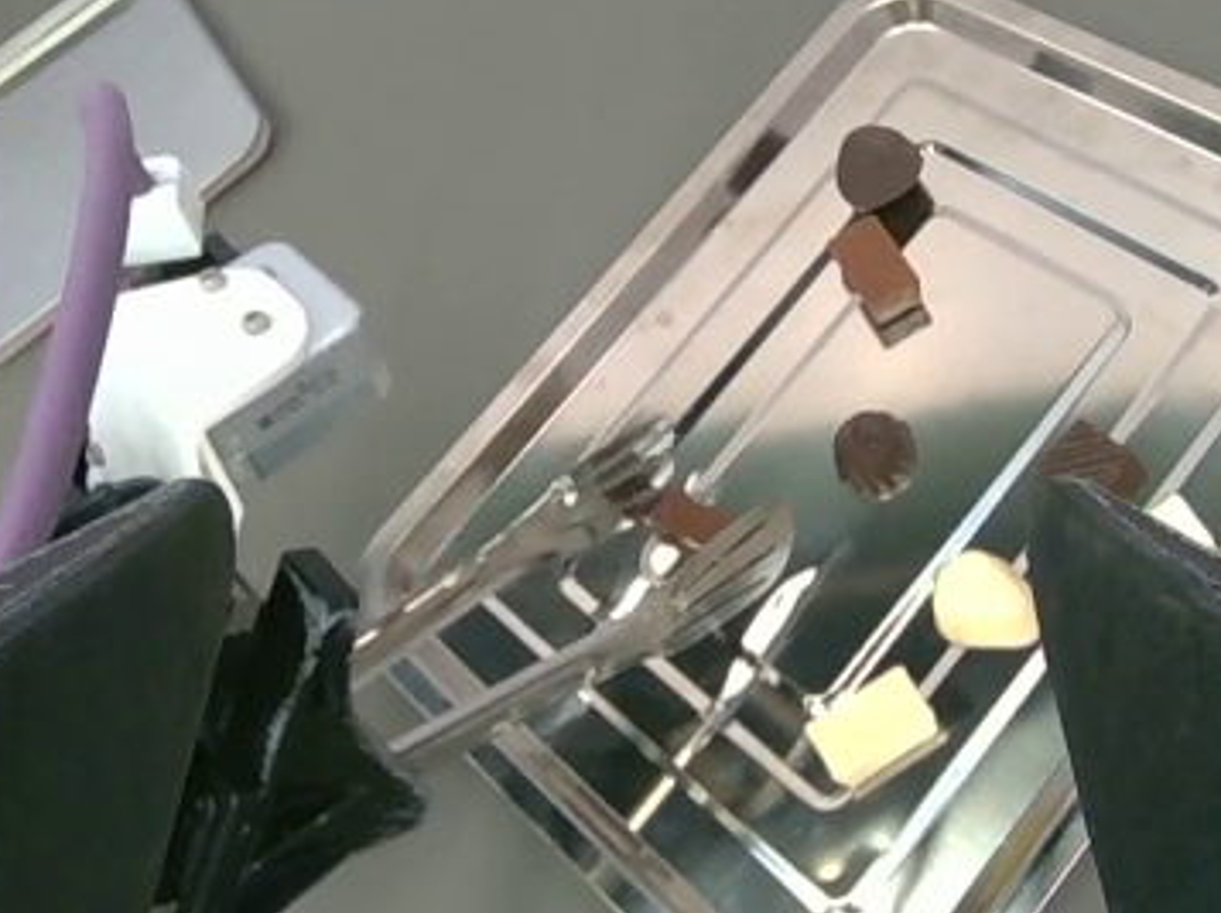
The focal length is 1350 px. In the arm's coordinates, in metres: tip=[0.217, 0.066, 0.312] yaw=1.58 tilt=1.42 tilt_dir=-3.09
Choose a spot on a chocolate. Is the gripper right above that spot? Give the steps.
Chocolate: at (884, 278)
Spot straight below the gripper: (950, 891)
Gap right in the image ≈ 0.002 m
Gap up in the image ≈ 0.202 m
Image right, in the arm's axes = (cos(yaw), sin(yaw)) = (cos(1.58), sin(1.58)) = (-0.009, 1.000)
Image up, in the arm's axes = (-sin(yaw), cos(yaw)) = (-1.000, -0.009)
Move = gap right × image right + gap up × image up = 0.002 × (-0.009, 1.000) + 0.202 × (-1.000, -0.009) = (-0.202, 0.000) m
Target = tip + move = (0.217, 0.066) + (-0.202, 0.000) = (0.015, 0.066) m
Distance to move = √((-0.202)² + 0.000²) = 0.202 m
Lined up (within 0.02 m)? 0.202 ≥ 0.02, so no
